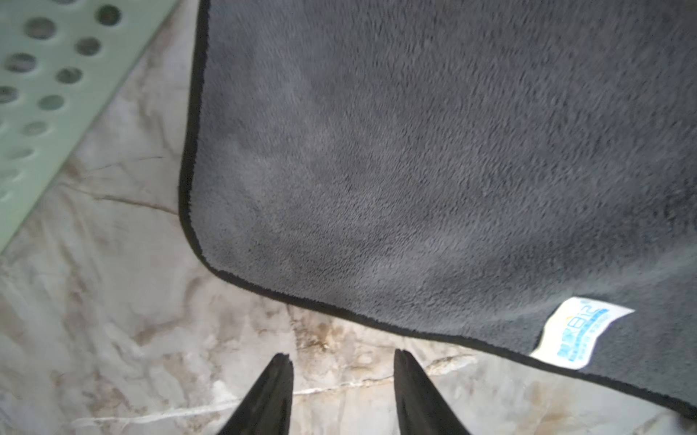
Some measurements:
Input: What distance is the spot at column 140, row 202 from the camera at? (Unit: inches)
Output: 5.3
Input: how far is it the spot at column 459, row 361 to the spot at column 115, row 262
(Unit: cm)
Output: 20.9
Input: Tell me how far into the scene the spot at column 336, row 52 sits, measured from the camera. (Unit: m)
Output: 0.108
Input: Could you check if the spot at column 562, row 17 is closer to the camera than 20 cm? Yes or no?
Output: Yes.
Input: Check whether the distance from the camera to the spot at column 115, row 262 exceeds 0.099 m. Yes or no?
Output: Yes.
